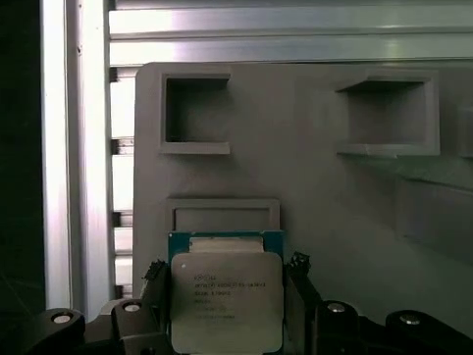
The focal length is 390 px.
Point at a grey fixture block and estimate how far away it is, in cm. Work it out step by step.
Position in the image: (392, 102)
Edge pixels: (347, 112), (438, 112)
Size in the image = 438 - 347 = 91 px
Physical size ~ 4.6 cm
Distance from the camera = focal length * physical size / size in the image = 390 * 4.6 / 91 = 19.7 cm
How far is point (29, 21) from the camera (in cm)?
104.6
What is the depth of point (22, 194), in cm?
103.2
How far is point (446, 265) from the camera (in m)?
0.210
